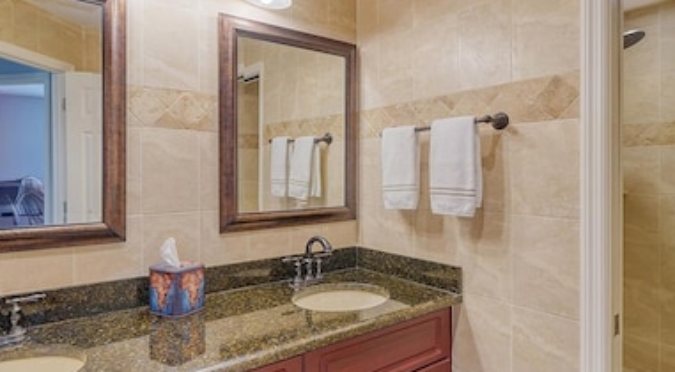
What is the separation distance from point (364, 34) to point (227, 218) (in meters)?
1.07

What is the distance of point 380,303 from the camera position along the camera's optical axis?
1646 mm

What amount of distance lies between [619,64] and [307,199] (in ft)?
4.00

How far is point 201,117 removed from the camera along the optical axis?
1591mm

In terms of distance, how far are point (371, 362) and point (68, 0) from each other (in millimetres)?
1498

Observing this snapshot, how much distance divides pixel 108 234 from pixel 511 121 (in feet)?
4.52

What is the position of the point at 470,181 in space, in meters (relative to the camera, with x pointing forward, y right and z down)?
(1.54, 0.45, -0.02)

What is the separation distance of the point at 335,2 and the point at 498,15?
78 centimetres

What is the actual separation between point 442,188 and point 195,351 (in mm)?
971

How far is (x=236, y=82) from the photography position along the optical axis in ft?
5.51

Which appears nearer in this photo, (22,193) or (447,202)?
(22,193)

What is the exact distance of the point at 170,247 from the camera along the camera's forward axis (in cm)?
147

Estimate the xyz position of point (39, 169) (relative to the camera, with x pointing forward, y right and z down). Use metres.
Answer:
(1.29, -0.91, -0.05)

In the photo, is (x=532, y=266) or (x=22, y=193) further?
(x=532, y=266)

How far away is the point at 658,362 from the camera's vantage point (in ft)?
9.22

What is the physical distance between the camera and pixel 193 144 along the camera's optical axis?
5.18ft

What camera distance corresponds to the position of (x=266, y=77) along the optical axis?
1.78 metres

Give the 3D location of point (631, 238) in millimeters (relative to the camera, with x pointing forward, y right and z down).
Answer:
(2844, 1791, 305)

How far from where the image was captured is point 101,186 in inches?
54.4

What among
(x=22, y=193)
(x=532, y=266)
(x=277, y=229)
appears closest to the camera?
(x=22, y=193)

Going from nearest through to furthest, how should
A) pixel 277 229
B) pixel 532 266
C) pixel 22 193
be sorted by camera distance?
pixel 22 193 < pixel 532 266 < pixel 277 229

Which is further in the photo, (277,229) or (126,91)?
(277,229)

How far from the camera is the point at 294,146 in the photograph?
1898 mm
